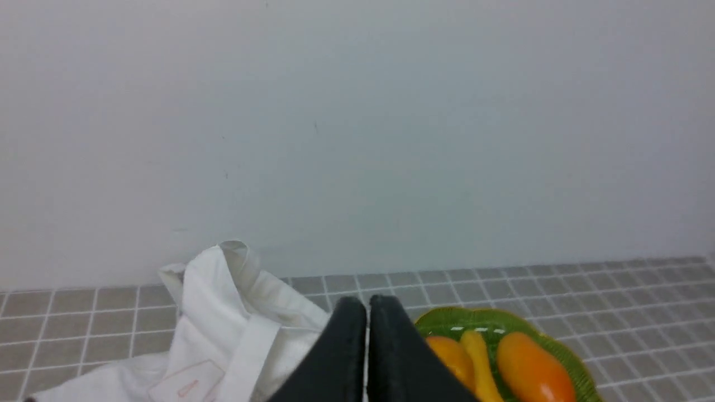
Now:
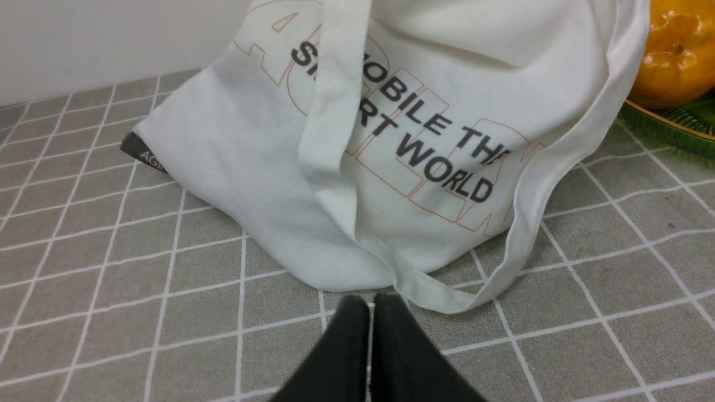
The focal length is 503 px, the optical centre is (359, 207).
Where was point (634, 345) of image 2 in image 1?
out of view
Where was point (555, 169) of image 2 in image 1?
out of view
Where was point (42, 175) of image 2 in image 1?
out of view
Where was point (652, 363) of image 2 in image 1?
out of view
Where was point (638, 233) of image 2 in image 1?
out of view
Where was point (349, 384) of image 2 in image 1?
on the gripper
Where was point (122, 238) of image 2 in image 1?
out of view
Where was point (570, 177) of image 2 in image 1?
out of view
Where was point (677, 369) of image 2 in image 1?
out of view
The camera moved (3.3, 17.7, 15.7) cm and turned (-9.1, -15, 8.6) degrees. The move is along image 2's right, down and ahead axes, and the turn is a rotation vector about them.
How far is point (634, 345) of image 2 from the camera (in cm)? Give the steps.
Match in image 1: out of view, so can't triangulate
Estimated depth ≈ 24.6 cm
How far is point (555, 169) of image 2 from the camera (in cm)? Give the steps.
Match in image 1: out of view, so can't triangulate
Estimated depth ≈ 27.1 cm
